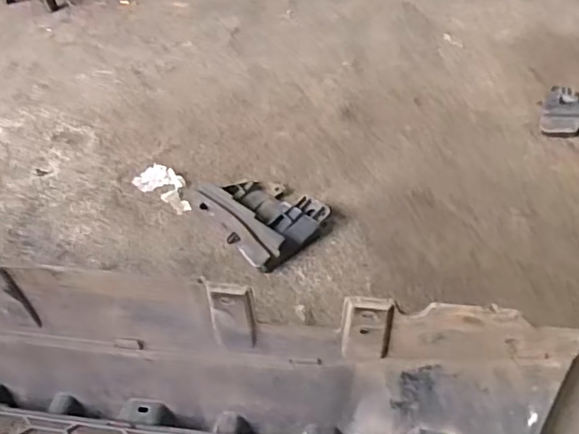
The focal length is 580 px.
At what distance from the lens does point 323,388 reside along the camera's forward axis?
0.598 m

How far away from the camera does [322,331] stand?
561 mm

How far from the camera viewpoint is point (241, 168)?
1118 mm

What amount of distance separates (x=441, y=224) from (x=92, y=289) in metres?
0.625

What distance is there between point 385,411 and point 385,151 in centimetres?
64.2

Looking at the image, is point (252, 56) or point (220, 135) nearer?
point (220, 135)

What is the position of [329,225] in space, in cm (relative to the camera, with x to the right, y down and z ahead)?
(6.6, 1.4, 98.5)

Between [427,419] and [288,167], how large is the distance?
24.37 inches

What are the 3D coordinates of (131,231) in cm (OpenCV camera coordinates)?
(-27.0, 2.6, 99.2)

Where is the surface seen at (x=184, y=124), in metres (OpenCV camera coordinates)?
(-0.224, -0.198, 1.238)

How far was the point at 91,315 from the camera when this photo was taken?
581mm

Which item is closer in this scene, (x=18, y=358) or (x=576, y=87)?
(x=18, y=358)

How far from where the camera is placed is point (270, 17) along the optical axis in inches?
65.38

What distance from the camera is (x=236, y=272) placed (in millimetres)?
911

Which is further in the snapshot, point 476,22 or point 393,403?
point 476,22

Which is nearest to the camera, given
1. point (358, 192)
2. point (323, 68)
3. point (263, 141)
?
point (358, 192)

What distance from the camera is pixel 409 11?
5.493 ft

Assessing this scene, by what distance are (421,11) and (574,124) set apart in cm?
66.4

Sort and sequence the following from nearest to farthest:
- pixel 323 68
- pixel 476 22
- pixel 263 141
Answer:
pixel 263 141 < pixel 323 68 < pixel 476 22

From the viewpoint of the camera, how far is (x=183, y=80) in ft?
4.538

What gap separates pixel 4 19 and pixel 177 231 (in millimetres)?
1105

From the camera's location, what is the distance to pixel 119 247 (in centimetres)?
96.4

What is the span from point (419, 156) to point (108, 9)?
112.2 centimetres
